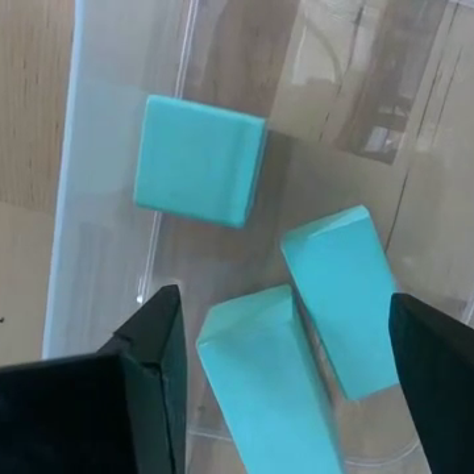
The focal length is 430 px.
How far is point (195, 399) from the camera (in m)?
0.165
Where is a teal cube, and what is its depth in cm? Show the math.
Location: (202, 145)
Endpoints: (141, 148), (258, 174)
Apparent span = √((258 − 141)² + (174 − 148)²) = 120 px
True span ≈ 3.1 cm
Distance from the camera = focal length × true span ÷ apparent span = 430 × 3.1 ÷ 120 = 11.1 cm
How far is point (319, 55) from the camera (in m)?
0.132
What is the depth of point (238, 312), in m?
0.133
